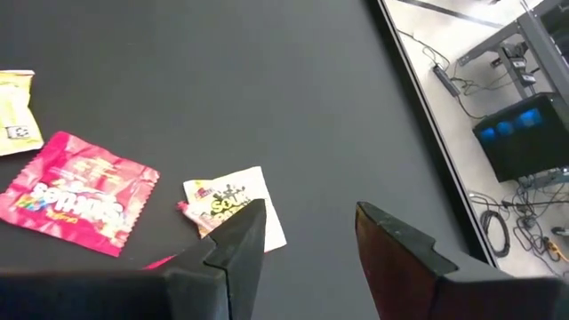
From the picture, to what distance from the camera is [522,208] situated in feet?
6.88

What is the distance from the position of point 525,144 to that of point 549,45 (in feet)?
2.55

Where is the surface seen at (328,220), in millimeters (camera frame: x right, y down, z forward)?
(45, 65, 314)

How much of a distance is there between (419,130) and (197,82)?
0.33 metres

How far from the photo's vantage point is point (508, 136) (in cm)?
200.5

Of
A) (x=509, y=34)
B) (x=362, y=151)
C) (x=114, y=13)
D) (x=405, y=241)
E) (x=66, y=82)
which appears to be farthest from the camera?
(x=509, y=34)

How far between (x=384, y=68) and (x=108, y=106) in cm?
38.8

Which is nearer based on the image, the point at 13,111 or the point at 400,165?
the point at 13,111

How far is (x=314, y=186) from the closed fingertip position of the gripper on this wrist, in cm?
21.2

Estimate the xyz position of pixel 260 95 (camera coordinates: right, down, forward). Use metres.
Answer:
(-0.030, -0.075, 0.329)

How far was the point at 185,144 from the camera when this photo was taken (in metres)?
0.27

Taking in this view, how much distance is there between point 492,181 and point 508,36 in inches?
46.83

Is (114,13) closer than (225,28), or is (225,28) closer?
(114,13)

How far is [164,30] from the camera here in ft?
0.98

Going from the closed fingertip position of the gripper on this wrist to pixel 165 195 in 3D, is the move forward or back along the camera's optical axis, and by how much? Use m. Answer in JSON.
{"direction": "forward", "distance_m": 0.138}

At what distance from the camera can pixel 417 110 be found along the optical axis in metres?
0.45

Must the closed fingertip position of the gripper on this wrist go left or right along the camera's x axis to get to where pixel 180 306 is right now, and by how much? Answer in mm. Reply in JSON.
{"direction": "left", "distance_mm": 26}

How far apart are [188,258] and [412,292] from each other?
0.171 ft

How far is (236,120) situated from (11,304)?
276 millimetres

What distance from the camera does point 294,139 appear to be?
1.082 ft

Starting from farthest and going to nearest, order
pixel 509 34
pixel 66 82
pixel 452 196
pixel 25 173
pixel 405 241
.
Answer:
pixel 509 34 > pixel 452 196 > pixel 66 82 > pixel 25 173 > pixel 405 241

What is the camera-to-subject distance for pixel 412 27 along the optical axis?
91.49 inches

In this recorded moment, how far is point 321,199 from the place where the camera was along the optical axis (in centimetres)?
31.9

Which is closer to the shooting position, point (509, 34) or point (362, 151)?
point (362, 151)

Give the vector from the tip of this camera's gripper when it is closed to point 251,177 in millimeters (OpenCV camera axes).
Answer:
(-46, -3, 175)

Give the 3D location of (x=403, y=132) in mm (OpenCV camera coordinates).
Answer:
(171, -44, 425)

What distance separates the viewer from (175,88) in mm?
284
